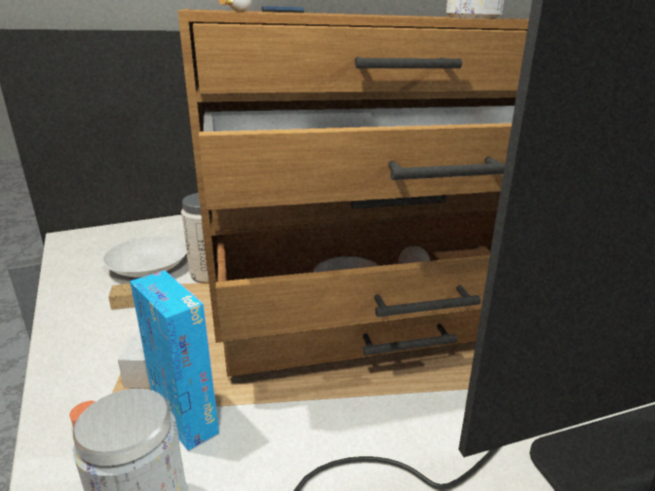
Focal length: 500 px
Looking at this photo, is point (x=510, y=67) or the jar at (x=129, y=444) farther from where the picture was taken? The more distant is point (x=510, y=67).
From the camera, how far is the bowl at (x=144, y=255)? The camera is 93.2 centimeters from the bowl at (x=144, y=255).
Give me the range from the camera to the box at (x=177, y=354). Somewhere near 48.0 centimeters.
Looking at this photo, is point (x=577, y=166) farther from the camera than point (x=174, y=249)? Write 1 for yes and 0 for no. 0
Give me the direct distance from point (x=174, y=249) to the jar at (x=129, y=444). Straight line: 57.4 centimeters.
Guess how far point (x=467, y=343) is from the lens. It's roughly 69.6 centimeters from the lens.
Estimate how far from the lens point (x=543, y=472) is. Depth: 49.3 centimeters.
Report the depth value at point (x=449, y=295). The depth is 58.9 centimeters.
